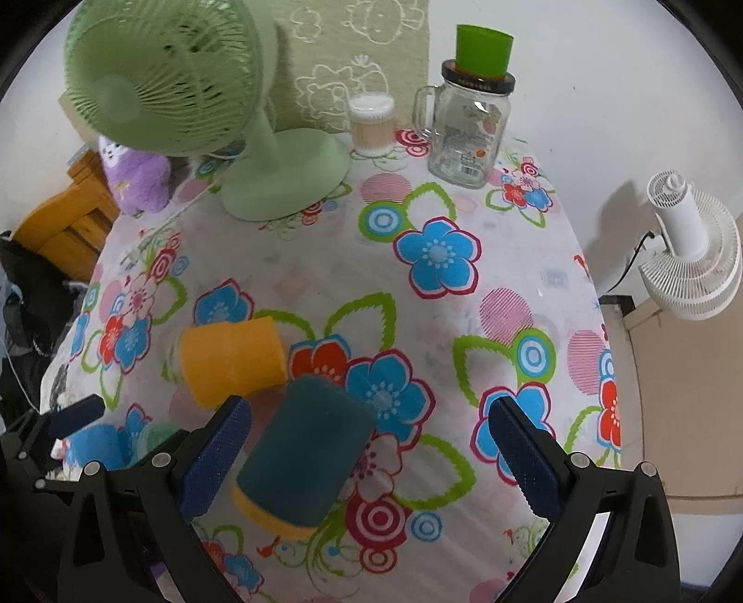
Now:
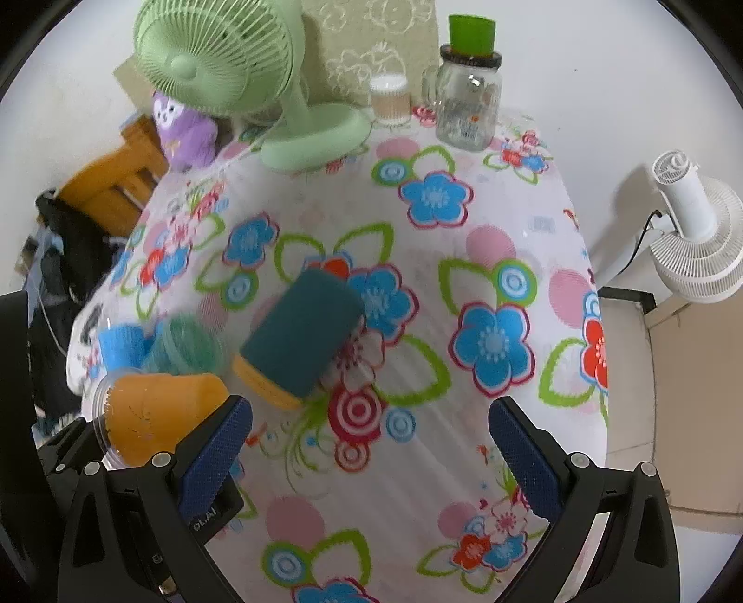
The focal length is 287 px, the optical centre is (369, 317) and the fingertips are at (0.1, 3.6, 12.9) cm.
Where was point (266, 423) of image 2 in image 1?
[278, 535]
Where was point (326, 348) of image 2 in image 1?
[342, 475]
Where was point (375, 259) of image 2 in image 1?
[378, 344]
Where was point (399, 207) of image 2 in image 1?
[397, 270]
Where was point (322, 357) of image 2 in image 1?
[338, 484]
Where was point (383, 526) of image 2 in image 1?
out of view
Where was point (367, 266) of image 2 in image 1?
[368, 354]
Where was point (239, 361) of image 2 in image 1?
[241, 497]
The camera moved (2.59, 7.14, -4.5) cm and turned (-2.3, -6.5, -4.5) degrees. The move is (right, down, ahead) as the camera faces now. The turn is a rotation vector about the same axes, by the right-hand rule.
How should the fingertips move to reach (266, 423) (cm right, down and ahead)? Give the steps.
Same point in image 1: (278, 535)
Lens distortion: too large to triangulate
Estimated depth ≈ 23.8 cm
Right of the camera ≈ -9.4 cm
Down from the camera ≈ 9.7 cm
Offset = (right, down, depth) - fingertips = (-9.4, 9.7, 23.8) - (0.1, 3.6, 12.9) = (-9.5, 6.1, 10.9) cm
Would closing now pinch that exact spot? no
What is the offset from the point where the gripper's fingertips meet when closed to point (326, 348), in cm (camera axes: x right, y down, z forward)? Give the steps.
Same point in image 1: (342, 475)
Lens distortion: too large to triangulate
Estimated depth ≈ 21.5 cm
Right of the camera = (x - centre x) · depth / focal length = (326 - 369) · 21.5 / 287 = -3.2 cm
Down from the camera = (y - centre y) · depth / focal length = (348 - 317) · 21.5 / 287 = 2.3 cm
Offset = (right, down, depth) - fingertips = (-3.2, 2.3, 21.5) - (0.1, 3.6, 12.9) = (-3.3, -1.3, 8.6) cm
Would closing now pinch that exact spot? no
